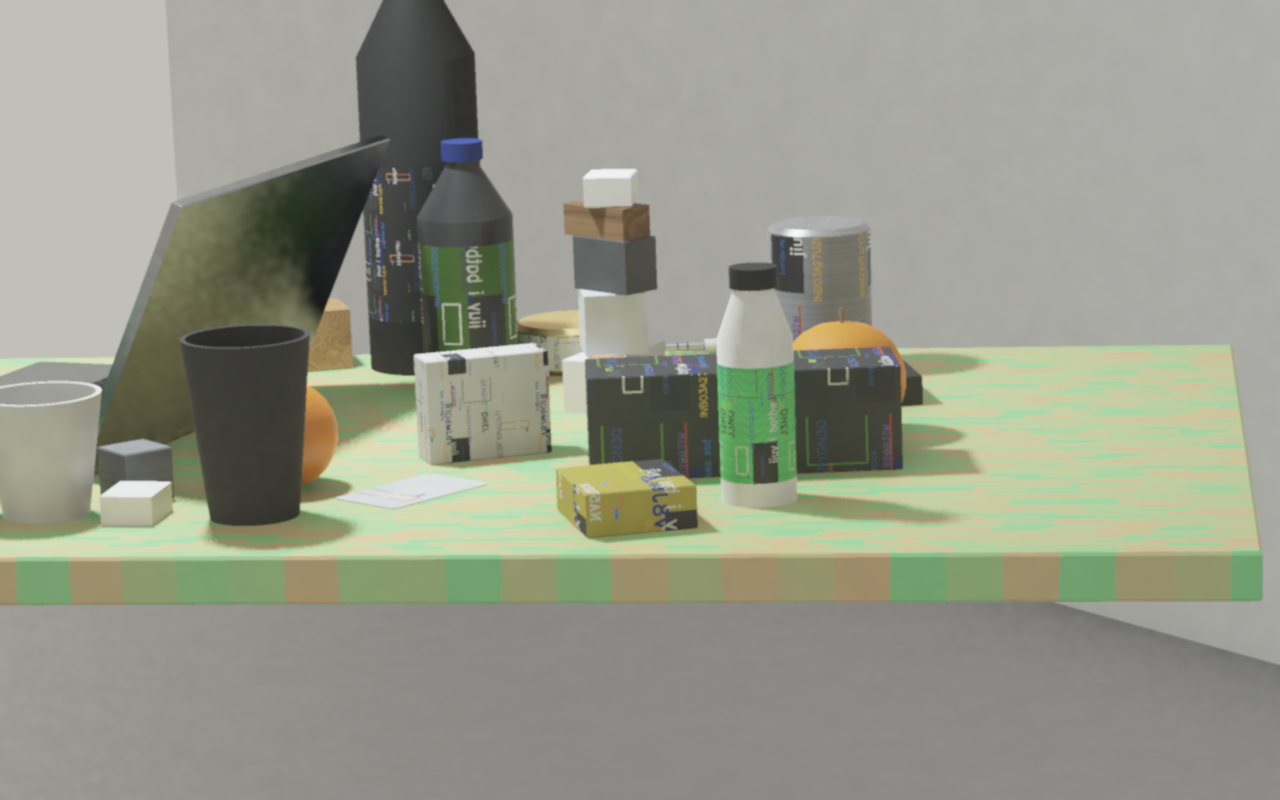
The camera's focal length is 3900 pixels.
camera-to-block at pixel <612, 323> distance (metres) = 2.73
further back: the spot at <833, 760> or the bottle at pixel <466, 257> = spot at <833, 760>
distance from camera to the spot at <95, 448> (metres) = 2.46
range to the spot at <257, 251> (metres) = 2.65
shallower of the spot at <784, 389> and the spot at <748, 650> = spot at <784, 389>
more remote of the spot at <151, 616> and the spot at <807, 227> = spot at <151, 616>
